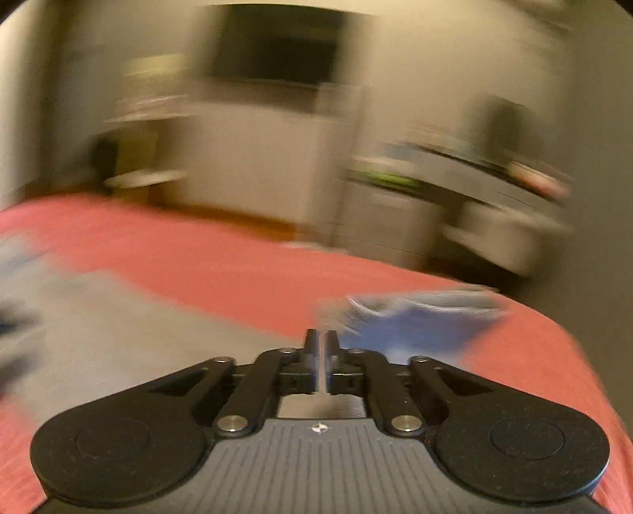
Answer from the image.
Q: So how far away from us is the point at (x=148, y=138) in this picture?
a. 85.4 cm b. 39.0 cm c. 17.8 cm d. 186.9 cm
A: d
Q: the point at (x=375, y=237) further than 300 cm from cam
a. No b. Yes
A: a
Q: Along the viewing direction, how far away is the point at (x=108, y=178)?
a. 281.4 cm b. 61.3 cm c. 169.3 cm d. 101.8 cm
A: c
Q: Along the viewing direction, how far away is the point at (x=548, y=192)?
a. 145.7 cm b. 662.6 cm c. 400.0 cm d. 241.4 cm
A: a
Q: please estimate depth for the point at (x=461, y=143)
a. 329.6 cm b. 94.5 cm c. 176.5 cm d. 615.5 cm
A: c
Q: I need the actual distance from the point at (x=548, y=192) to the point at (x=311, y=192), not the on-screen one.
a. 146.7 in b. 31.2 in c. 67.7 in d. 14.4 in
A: c
